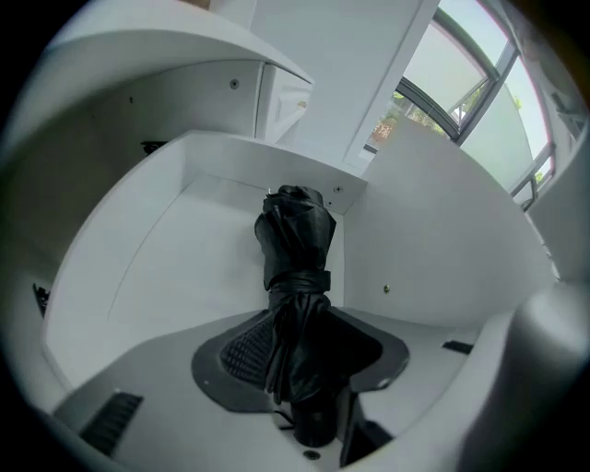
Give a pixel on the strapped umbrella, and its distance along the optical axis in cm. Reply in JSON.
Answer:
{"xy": [296, 268], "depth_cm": 10.7}

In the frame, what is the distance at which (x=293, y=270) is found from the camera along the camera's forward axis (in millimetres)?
107
